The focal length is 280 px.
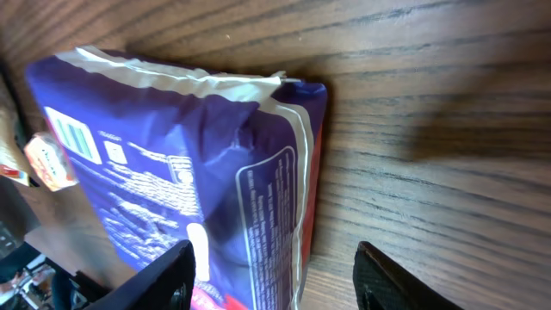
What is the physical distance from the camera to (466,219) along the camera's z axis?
10.3 centimetres

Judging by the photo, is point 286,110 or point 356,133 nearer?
point 286,110

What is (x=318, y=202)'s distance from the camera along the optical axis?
0.138m

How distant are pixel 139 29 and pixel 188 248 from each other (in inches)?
4.74

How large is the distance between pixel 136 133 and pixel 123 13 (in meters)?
0.096

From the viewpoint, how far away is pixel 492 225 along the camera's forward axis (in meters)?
0.099

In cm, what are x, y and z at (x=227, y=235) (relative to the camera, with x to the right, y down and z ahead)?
(-1.4, 2.6, 8.9)

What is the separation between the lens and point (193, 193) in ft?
0.290

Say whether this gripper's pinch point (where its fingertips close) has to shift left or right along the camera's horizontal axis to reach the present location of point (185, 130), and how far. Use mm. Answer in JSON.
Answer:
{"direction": "left", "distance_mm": 25}

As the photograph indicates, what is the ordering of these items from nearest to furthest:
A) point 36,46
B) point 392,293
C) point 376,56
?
point 392,293
point 376,56
point 36,46

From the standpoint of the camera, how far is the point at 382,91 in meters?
0.097

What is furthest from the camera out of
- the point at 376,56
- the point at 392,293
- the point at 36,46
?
the point at 36,46

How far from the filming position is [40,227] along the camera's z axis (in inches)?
23.38

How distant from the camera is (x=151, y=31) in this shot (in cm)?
14.2

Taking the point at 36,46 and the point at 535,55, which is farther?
the point at 36,46

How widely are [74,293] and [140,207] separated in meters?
0.626

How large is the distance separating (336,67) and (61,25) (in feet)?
0.625

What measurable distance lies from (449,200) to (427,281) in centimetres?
4.7

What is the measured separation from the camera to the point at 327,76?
4.14 inches

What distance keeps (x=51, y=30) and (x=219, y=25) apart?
15.5 centimetres

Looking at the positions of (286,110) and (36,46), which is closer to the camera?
(286,110)

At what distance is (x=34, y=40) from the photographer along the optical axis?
21.3 centimetres

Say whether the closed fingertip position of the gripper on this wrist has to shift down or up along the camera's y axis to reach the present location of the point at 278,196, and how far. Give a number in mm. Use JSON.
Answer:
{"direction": "up", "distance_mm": 22}

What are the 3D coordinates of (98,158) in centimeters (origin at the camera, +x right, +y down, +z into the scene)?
(-7.1, 0.2, 11.2)

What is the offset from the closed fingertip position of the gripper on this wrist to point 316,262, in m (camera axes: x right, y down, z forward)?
(0.025, 0.028, 0.066)

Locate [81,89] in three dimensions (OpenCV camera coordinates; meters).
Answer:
(-0.071, -0.024, 0.102)

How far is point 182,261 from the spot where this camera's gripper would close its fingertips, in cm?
3.0
